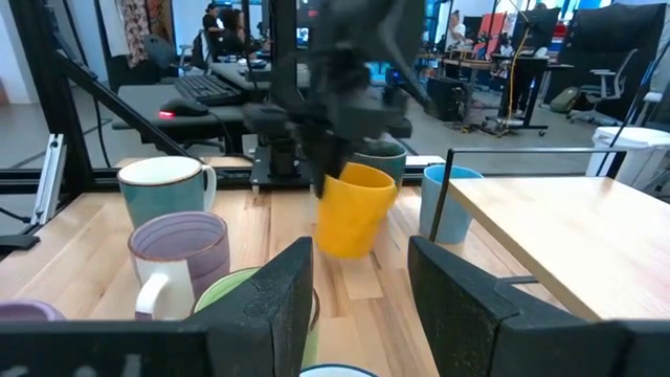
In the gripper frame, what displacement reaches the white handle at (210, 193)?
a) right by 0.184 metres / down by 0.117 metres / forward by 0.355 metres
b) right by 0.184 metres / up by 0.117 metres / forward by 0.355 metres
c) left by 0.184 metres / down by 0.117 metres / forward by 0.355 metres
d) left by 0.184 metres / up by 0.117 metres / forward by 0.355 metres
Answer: c) left by 0.184 metres / down by 0.117 metres / forward by 0.355 metres
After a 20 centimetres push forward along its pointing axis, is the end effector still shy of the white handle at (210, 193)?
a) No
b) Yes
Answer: b) Yes
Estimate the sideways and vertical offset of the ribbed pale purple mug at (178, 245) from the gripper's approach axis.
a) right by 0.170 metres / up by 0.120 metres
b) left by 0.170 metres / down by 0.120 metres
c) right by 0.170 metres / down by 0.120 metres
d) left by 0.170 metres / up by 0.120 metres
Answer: b) left by 0.170 metres / down by 0.120 metres
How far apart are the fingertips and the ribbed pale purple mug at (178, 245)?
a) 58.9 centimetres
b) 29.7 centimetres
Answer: b) 29.7 centimetres
